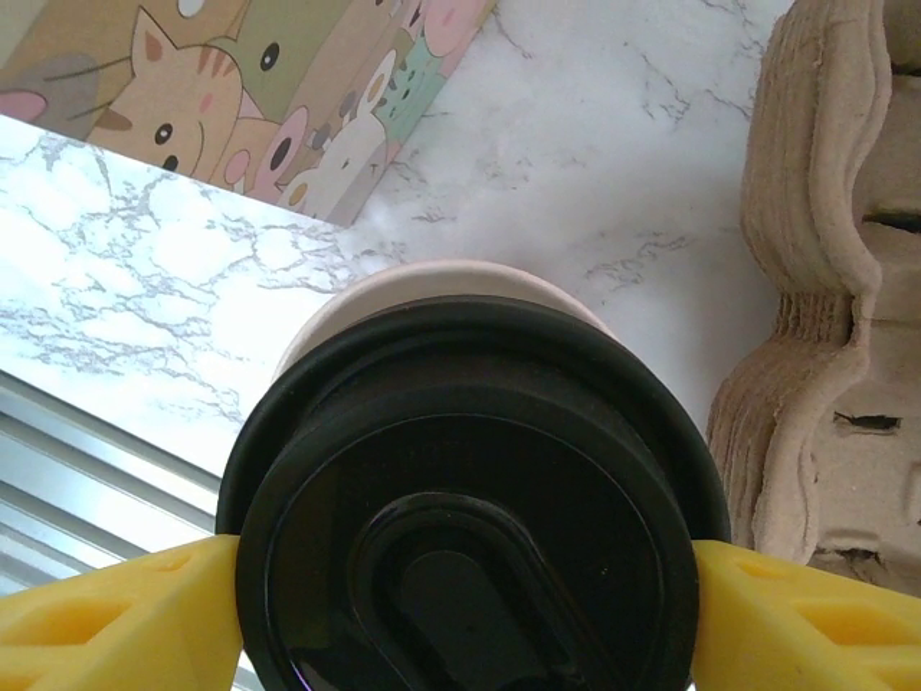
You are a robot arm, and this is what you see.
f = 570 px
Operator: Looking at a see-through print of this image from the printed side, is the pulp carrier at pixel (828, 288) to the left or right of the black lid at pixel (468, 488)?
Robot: right
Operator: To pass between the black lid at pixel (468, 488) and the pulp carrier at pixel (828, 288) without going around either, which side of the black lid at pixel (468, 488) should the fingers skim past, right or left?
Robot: right
